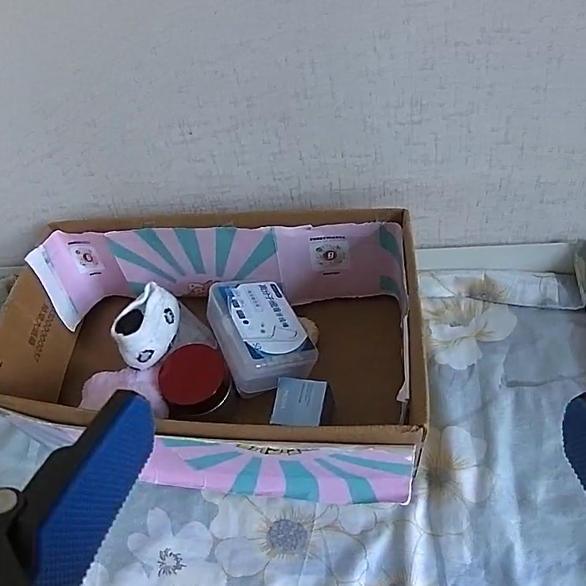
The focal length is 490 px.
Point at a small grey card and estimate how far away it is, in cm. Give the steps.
Position in the image: (301, 402)
Endpoints: (274, 400), (326, 405)
Apparent size = √((326 − 274)² + (405 − 400)²) = 52 px
Real size ≈ 3.8 cm
Depth = focal length × real size / apparent size = 490 × 3.8 / 52 = 35.8 cm
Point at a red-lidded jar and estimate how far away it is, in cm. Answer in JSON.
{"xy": [194, 376], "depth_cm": 34.6}
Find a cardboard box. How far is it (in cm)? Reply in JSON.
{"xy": [29, 343], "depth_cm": 34.7}
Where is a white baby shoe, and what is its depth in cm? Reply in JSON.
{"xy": [148, 325], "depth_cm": 35.0}
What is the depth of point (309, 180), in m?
0.357
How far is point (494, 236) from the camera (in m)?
0.385
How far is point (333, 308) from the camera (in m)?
0.416
